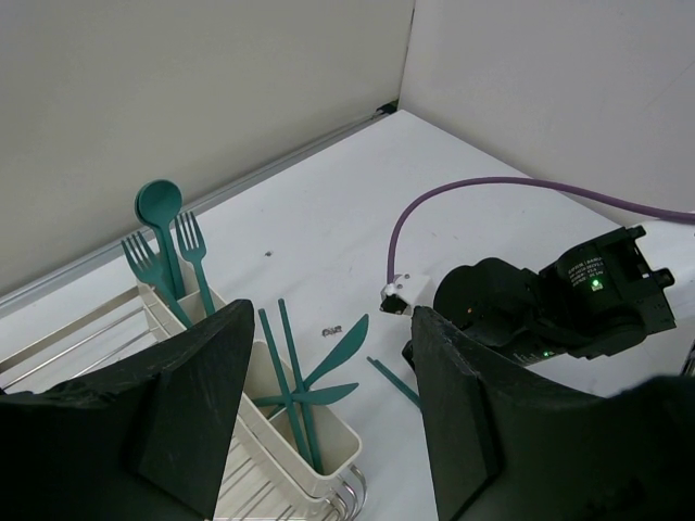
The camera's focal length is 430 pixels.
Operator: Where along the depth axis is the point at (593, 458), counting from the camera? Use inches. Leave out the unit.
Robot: 1.7
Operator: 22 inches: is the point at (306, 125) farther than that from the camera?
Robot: Yes
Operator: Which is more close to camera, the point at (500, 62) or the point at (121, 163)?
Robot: point at (121, 163)
